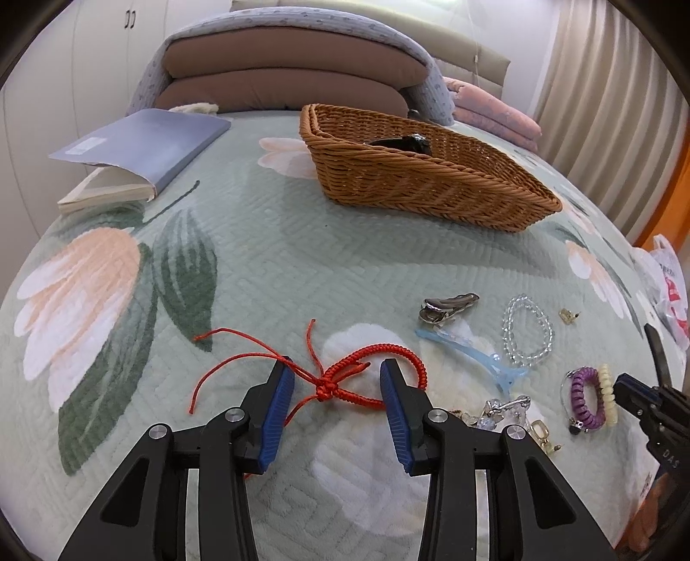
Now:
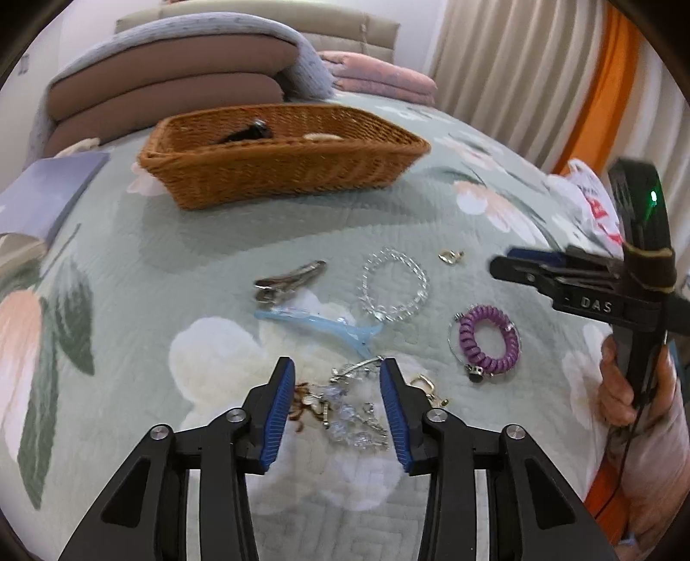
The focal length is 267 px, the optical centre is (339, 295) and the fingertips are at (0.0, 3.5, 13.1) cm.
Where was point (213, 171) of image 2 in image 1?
[382, 173]
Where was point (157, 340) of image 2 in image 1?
[307, 335]
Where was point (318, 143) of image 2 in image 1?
[483, 177]
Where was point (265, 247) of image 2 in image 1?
[422, 265]
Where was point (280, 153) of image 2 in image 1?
[449, 176]
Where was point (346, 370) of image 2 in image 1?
[503, 405]
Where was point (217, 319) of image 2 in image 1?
[379, 328]
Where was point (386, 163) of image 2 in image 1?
[525, 212]
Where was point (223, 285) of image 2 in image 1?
[382, 295]
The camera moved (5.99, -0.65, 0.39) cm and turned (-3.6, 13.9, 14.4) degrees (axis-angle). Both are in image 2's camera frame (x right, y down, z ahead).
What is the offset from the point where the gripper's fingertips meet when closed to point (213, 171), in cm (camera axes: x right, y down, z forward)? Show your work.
In image 1: (382, 173)
Lens distortion: too large to triangulate
Estimated depth: about 16.9 cm
Right of the camera: about -9.5 cm
Down from the camera: about -9.3 cm
From the fingertips = (right, down, depth) - fingertips = (-9.5, -9.3, 16.9) - (0.0, 3.5, 13.1) = (-9.5, -12.8, 3.8) cm
Is that point where the fingertips would close? no
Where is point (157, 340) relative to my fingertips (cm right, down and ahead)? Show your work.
In image 1: (307, 335)
Lens distortion: too large to triangulate
Estimated depth: about 12.6 cm
Right of the camera: about -10.5 cm
Down from the camera: about 2.6 cm
From the fingertips = (right, down, depth) - fingertips = (-10.5, 2.6, 12.6) - (0.0, 3.5, 13.1) = (-10.5, -0.9, -0.5) cm
Is that point where the fingertips would close? no
